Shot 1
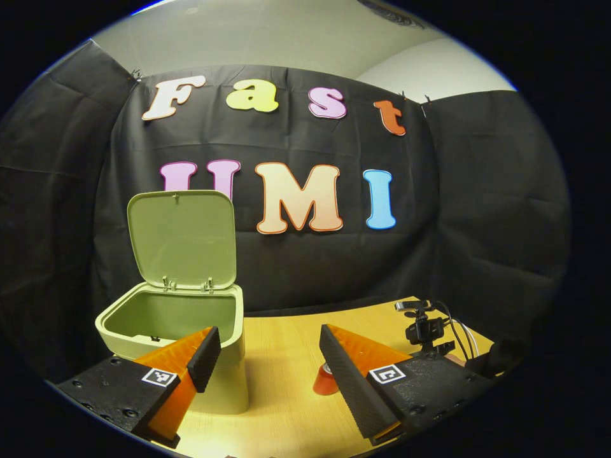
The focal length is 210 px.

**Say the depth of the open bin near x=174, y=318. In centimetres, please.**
Around 29.0 cm.

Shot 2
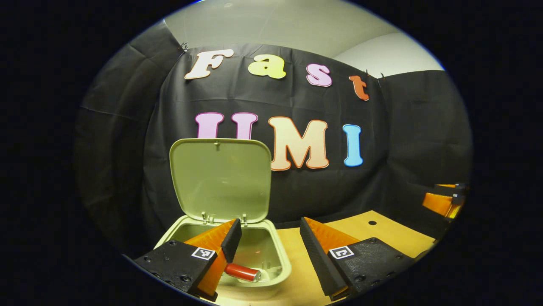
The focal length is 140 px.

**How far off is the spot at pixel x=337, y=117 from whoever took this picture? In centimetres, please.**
Maybe 69.4 cm.

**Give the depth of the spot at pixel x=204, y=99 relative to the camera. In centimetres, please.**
Roughly 56.2 cm from the viewpoint.

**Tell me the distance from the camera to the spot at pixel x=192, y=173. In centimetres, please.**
It's about 19.9 cm away.

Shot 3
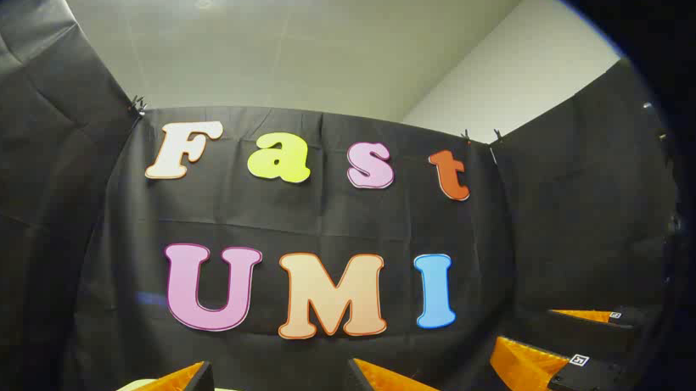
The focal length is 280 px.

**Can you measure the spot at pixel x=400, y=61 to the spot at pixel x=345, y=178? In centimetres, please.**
That's roughly 154.9 cm.

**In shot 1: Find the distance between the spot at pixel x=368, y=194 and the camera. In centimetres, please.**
Its depth is about 80.6 cm.

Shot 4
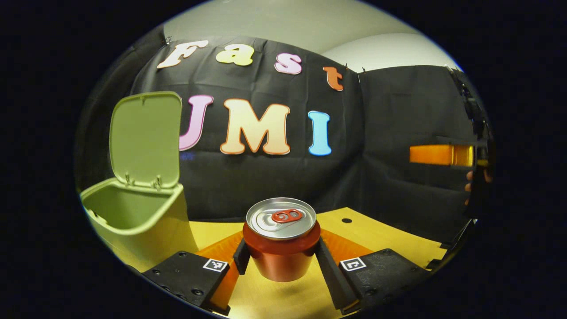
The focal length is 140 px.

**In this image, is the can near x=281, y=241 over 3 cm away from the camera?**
Yes

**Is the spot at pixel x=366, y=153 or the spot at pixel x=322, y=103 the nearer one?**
It looks like the spot at pixel x=322, y=103 is nearer.

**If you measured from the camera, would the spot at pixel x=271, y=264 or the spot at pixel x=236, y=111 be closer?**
It looks like the spot at pixel x=271, y=264 is nearer.

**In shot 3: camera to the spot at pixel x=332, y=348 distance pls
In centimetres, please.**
65.4 cm, roughly.

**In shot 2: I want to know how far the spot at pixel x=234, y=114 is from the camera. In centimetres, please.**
Approximately 58.7 cm.

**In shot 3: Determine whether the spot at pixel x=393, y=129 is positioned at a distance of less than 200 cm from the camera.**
Yes

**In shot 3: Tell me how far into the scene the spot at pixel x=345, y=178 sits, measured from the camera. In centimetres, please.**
About 95.9 cm from the camera.

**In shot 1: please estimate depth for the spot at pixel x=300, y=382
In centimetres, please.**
It's about 34.0 cm away.

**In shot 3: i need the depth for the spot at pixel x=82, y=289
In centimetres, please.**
It's about 46.5 cm away.

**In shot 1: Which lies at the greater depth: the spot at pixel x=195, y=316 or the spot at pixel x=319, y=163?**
The spot at pixel x=319, y=163 lies farther out.

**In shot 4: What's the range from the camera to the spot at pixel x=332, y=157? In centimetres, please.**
Estimated at 78.1 cm.

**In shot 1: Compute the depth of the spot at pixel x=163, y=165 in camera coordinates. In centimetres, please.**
57.0 cm or so.

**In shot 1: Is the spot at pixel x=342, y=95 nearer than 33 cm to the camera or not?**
No

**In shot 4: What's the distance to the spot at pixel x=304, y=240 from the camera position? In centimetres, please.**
8.6 cm from the camera.

